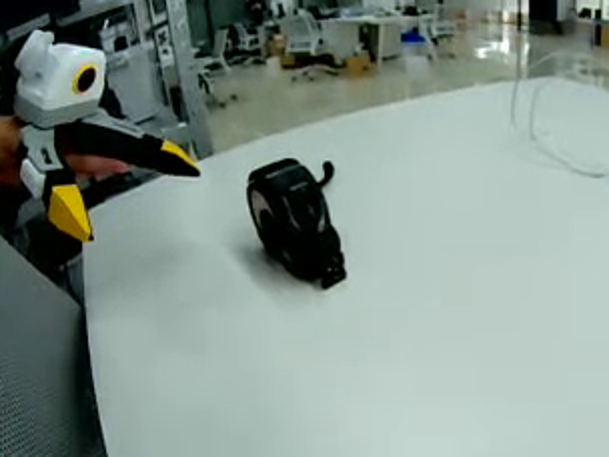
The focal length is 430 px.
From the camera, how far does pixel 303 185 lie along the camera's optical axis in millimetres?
330

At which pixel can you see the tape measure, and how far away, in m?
(295, 217), 0.327 m

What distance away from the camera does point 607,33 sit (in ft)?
14.119

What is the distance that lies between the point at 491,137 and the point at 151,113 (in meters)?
1.110

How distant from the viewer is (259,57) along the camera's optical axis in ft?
17.667

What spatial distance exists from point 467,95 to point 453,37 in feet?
15.608

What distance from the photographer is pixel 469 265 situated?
324 millimetres

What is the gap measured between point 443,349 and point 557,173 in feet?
1.048

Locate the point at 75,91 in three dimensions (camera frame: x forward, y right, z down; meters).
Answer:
(0.310, -0.198, -0.118)

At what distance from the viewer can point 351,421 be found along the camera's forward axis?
22.4cm

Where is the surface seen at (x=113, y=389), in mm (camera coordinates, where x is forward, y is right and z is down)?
(281, -149, 115)

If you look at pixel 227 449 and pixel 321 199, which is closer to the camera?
pixel 227 449

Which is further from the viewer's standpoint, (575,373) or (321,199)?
(321,199)

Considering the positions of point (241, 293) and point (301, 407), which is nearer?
point (301, 407)

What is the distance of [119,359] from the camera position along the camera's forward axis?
30.9 centimetres

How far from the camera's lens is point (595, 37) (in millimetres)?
4478

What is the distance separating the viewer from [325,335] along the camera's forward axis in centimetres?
29.0

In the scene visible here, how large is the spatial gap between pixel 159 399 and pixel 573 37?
6.447 metres
